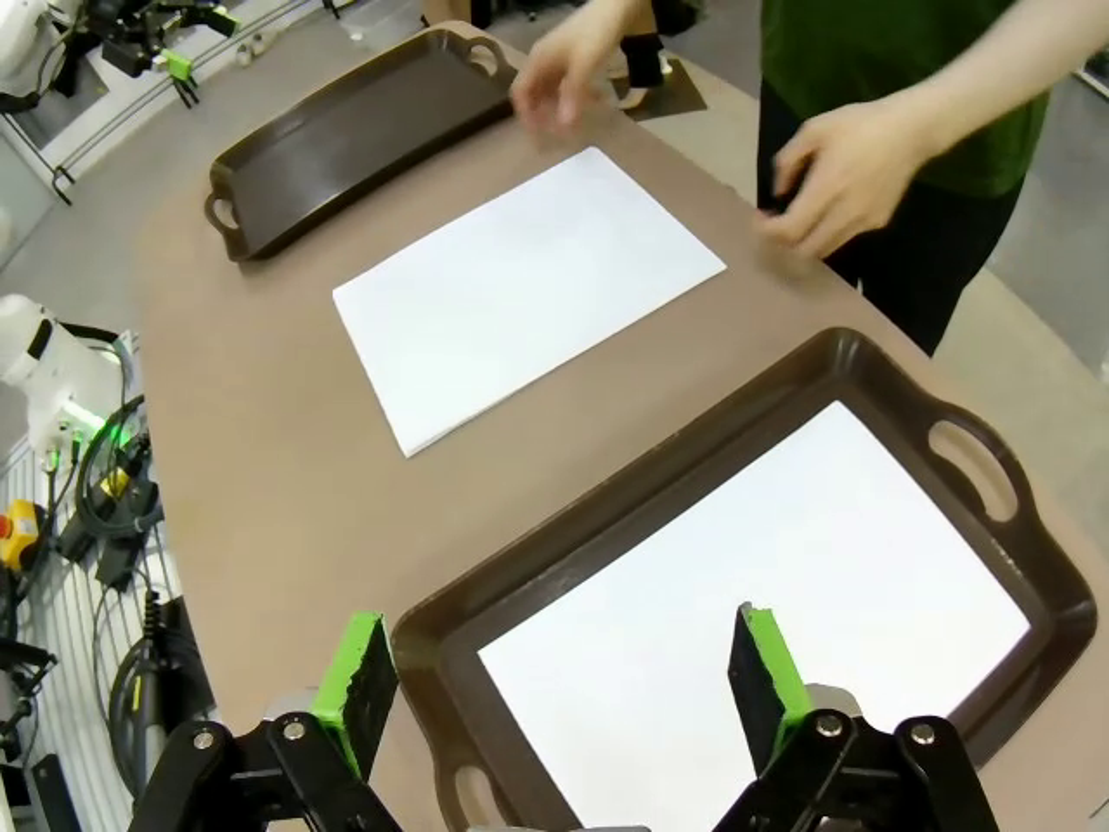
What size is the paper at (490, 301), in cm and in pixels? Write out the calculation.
Physical size: about 29.6 cm
Edges: (368, 375), (657, 203)
Apparent size = sqrt((657 - 368)^2 + (375 - 203)^2) = 336 px
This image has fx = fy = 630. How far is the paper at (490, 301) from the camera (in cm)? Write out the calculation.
Distance = focal length * physical size / apparent size = 630 * 29.6 / 336 = 55.5 cm
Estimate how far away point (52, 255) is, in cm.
285.1
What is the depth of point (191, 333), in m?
0.61
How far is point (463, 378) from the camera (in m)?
0.49
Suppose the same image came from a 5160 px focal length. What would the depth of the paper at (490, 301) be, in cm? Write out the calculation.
Distance = focal length * physical size / apparent size = 5160 * 29.6 / 336 = 454.6 cm
